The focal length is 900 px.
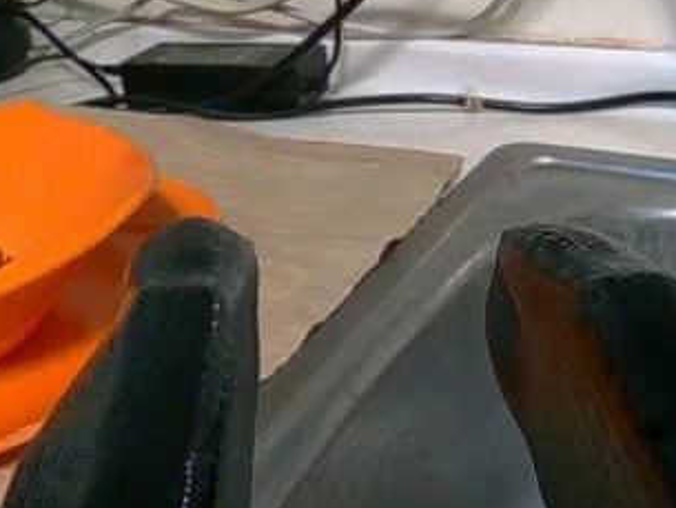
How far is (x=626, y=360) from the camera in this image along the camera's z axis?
0.233 ft

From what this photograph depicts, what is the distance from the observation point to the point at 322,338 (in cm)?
34.9

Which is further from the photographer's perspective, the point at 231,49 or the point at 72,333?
the point at 231,49

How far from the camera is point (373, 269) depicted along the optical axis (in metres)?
0.395

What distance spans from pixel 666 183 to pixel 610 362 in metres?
0.382

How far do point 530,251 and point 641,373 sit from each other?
2.4cm

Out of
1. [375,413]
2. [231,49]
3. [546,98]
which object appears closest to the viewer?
[375,413]

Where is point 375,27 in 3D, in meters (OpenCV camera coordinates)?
(0.022, -0.139, 0.538)

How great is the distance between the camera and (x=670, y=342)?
71mm

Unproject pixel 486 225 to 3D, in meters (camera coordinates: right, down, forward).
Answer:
(0.069, -0.014, 0.422)

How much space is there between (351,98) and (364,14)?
53 millimetres

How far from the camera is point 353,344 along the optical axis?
1.137ft

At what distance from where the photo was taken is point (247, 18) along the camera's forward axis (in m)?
0.590

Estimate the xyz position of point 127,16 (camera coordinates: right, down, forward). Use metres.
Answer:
(-0.158, -0.176, 0.644)

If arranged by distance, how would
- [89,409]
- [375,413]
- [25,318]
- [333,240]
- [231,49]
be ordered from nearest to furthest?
[89,409] → [25,318] → [375,413] → [333,240] → [231,49]

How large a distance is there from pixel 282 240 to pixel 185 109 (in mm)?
209

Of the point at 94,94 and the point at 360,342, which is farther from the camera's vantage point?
the point at 94,94

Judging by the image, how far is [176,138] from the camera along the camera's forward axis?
52.4 centimetres

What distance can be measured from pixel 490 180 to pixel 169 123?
0.208 metres

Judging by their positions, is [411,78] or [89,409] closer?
[89,409]

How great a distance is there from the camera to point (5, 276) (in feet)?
0.861

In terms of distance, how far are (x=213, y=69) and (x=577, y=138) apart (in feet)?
0.786

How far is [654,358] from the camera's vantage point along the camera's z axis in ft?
0.230
